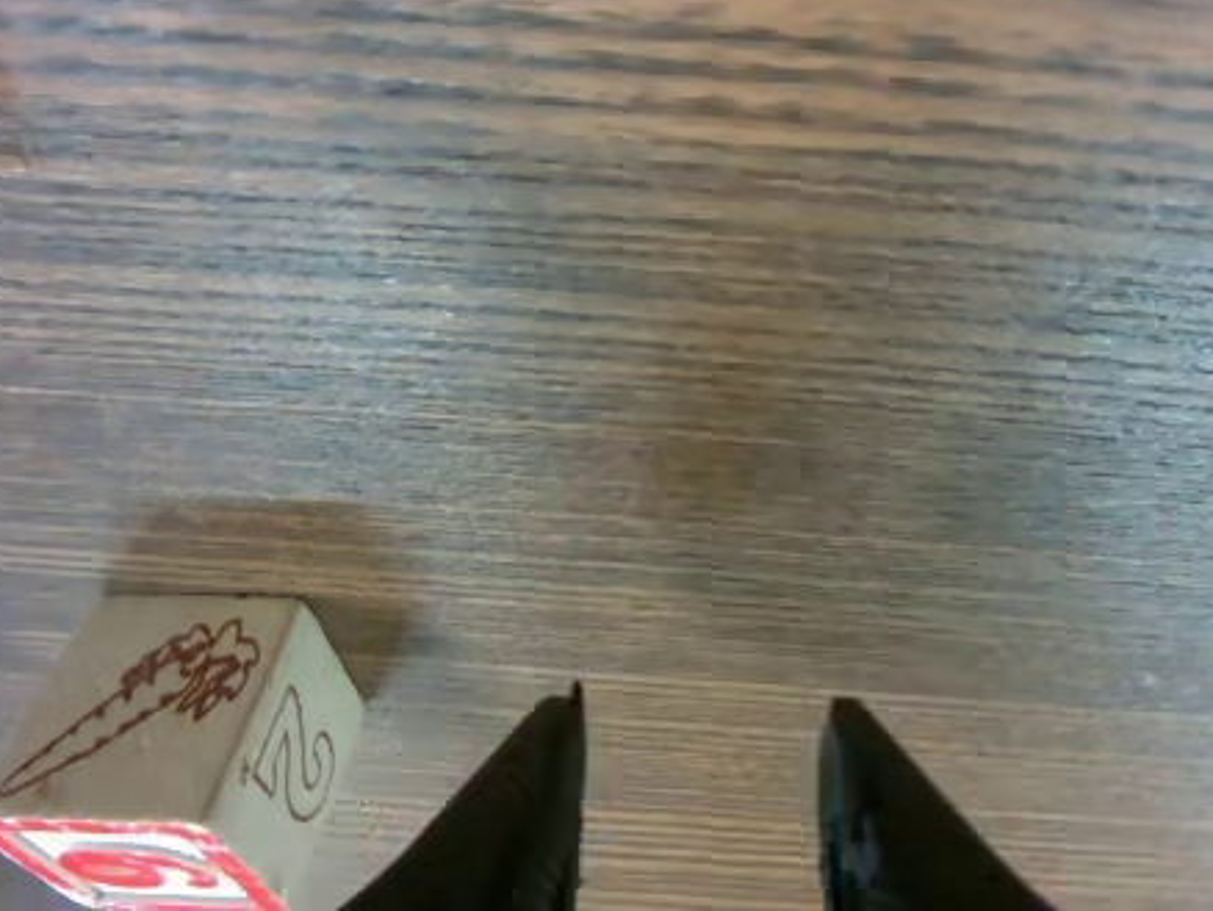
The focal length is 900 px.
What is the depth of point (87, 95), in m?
0.072
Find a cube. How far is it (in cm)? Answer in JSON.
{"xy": [153, 796], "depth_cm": 10.0}
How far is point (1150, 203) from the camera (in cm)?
7.5
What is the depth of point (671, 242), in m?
0.079
